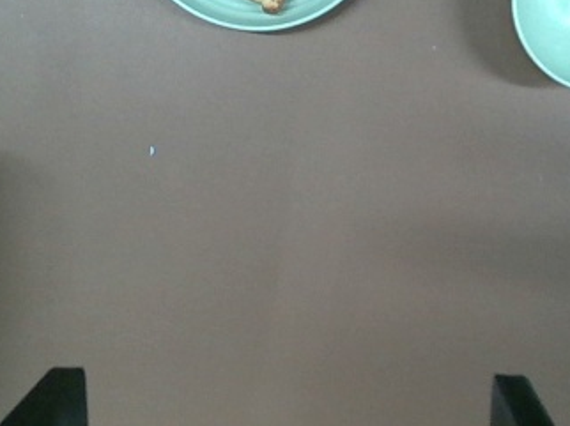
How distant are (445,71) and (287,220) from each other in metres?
0.17

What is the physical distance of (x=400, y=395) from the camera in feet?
1.92

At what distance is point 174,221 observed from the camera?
0.57 metres

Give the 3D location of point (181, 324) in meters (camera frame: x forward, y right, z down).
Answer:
(0.586, -0.085, 0.091)

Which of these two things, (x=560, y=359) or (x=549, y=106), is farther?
(x=560, y=359)

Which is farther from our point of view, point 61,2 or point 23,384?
point 23,384

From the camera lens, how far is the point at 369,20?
0.52m

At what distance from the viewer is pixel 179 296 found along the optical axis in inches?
22.86

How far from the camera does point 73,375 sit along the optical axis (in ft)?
0.49

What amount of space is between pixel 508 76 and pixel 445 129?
0.07m

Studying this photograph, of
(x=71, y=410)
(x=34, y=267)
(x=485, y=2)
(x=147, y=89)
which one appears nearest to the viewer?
(x=71, y=410)

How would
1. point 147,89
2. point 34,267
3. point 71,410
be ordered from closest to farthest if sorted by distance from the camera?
point 71,410, point 147,89, point 34,267

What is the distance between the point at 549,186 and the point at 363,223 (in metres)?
0.15

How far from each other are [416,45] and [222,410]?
0.34 metres

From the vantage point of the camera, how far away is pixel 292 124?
54.2 centimetres

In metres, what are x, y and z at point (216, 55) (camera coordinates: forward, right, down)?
(0.535, -0.053, -0.124)

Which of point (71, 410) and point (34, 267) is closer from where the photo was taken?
point (71, 410)

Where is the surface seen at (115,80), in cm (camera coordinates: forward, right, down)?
(54.5, -13.3, -10.6)

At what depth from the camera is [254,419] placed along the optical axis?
0.60m

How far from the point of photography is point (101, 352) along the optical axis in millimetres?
598

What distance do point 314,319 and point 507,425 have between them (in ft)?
1.45

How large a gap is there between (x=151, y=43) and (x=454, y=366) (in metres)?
0.36

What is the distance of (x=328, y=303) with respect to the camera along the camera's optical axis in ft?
1.88
